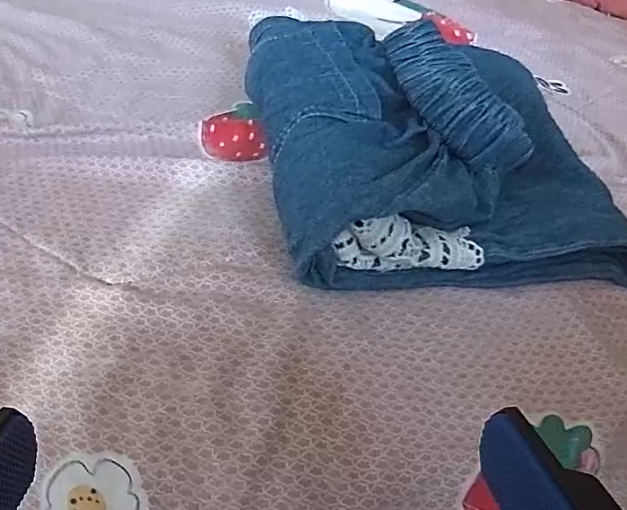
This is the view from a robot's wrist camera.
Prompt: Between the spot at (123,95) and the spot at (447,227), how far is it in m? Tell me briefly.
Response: Around 0.218 metres, point to point.

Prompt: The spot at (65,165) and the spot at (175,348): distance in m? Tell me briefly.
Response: roughly 0.128 metres

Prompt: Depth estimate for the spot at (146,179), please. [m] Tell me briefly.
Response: About 0.259 metres from the camera.

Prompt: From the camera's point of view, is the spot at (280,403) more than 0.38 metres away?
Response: no

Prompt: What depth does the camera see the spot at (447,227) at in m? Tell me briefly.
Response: Somewhere near 0.227 metres.

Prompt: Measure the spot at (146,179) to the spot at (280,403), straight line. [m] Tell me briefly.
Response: 0.137 metres or so.

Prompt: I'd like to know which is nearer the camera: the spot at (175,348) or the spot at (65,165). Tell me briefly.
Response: Should be the spot at (175,348).

